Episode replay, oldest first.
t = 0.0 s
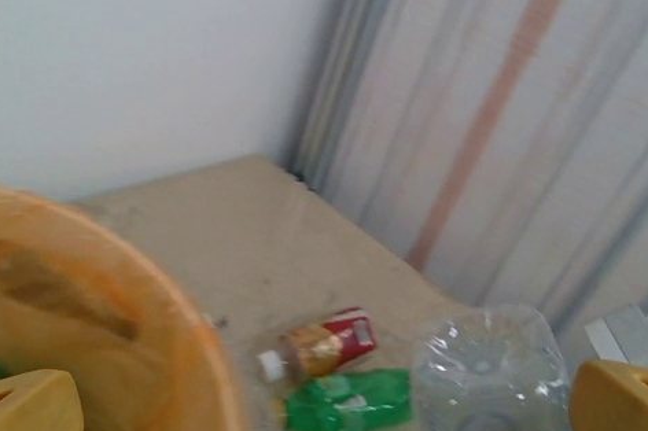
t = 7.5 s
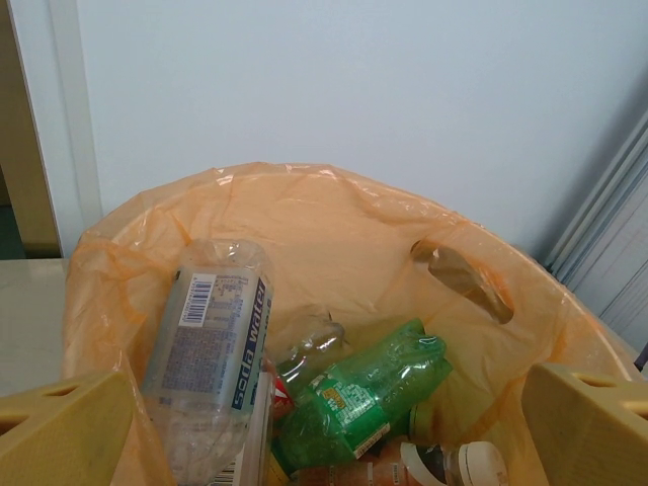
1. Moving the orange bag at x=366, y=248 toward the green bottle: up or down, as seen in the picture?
Down.
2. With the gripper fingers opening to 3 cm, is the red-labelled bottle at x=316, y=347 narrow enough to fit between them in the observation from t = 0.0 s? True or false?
False.
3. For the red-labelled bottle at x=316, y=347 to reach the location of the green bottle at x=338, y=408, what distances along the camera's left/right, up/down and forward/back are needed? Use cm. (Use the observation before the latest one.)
Right 2.1 cm; down 4.5 cm; back 4.4 cm.
